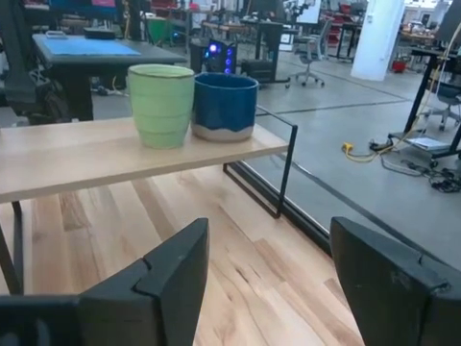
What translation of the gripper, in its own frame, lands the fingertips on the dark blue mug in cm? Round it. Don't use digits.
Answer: left by three centimetres, then up by one centimetre, then forward by thirty-six centimetres
